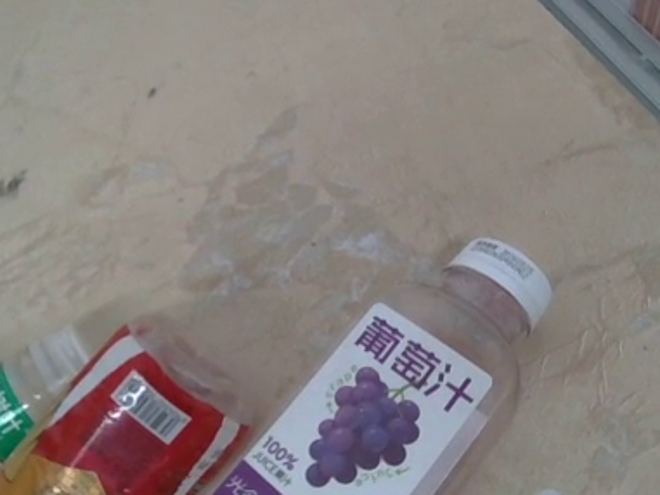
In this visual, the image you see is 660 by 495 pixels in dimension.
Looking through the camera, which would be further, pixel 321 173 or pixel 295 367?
pixel 321 173

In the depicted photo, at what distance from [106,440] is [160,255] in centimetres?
12.8

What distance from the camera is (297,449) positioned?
23.2 cm

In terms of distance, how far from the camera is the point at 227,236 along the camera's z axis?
33.4cm

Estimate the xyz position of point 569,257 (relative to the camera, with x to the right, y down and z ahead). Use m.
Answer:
(0.104, 0.004, 0.296)

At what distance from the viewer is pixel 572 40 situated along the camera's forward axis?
0.36 m

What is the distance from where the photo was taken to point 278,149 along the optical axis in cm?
35.8

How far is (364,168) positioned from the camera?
0.34 meters

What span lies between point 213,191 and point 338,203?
0.07m

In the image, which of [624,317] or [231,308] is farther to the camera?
[231,308]

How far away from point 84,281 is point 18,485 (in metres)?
0.13

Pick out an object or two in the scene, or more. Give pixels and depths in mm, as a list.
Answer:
- purple-labelled juice bottle (375, 452): 227 mm

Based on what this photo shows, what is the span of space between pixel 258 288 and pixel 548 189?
0.463ft

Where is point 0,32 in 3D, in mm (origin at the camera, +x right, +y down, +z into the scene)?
(-221, -145, 456)

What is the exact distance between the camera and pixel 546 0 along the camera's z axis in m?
0.40

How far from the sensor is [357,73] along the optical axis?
0.38 metres

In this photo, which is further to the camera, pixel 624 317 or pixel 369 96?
pixel 369 96

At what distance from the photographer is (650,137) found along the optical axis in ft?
1.05
